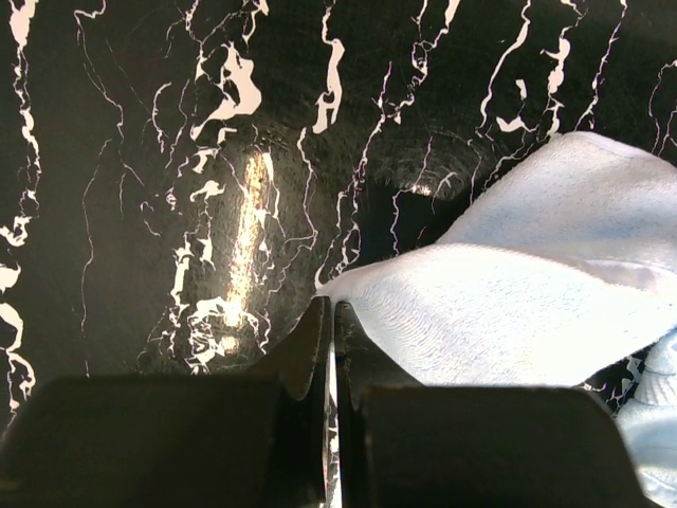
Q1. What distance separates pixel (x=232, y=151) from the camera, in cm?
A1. 24.8 centimeters.

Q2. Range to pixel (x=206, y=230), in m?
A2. 0.261 meters.

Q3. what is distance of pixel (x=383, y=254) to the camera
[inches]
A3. 10.4 inches.

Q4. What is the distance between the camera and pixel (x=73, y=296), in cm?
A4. 27.3 centimeters.

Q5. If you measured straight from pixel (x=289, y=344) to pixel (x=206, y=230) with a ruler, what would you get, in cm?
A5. 18.3 centimeters.

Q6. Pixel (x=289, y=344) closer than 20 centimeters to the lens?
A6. Yep.

